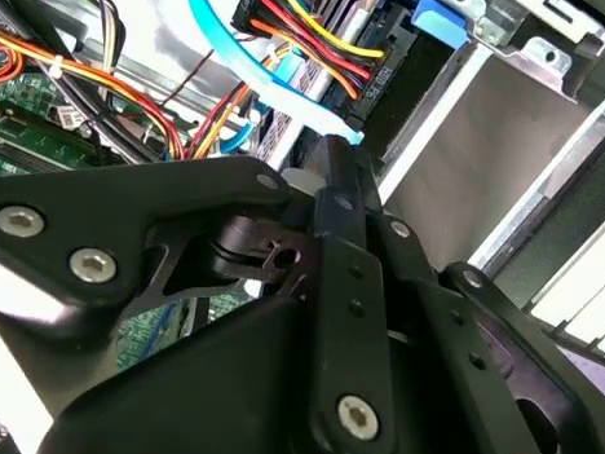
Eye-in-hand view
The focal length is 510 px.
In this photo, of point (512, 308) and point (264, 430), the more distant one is point (512, 308).
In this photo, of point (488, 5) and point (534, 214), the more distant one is point (534, 214).
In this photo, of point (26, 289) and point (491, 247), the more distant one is point (491, 247).
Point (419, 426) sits 7.9 cm from the camera.
